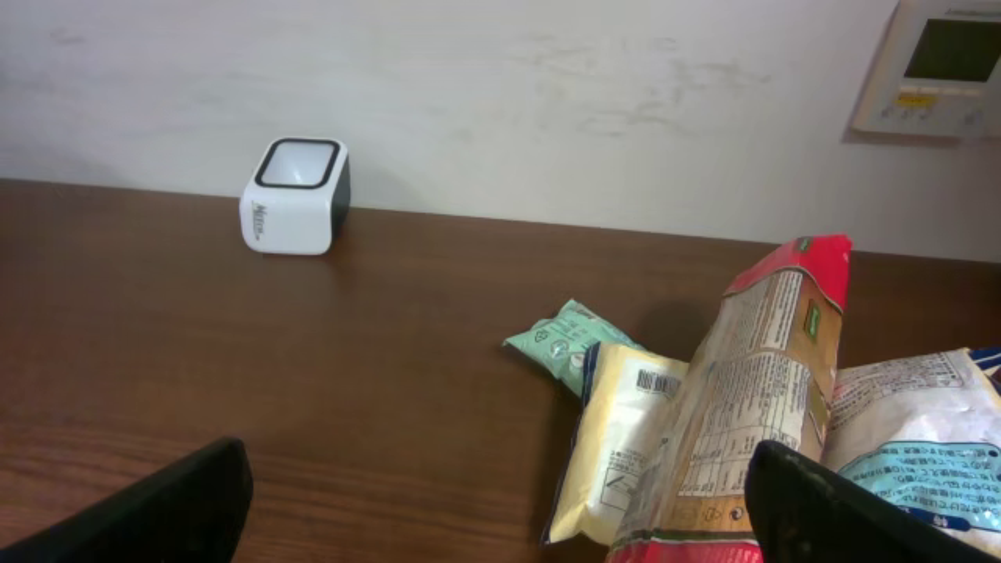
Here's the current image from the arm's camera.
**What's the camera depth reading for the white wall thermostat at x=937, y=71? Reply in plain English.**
Depth: 0.511 m.

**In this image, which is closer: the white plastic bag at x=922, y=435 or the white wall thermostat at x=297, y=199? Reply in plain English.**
The white plastic bag is in front.

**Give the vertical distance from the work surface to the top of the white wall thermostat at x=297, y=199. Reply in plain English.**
Its top is 0.085 m up.

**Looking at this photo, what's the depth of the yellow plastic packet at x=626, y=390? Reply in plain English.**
Roughly 0.298 m.

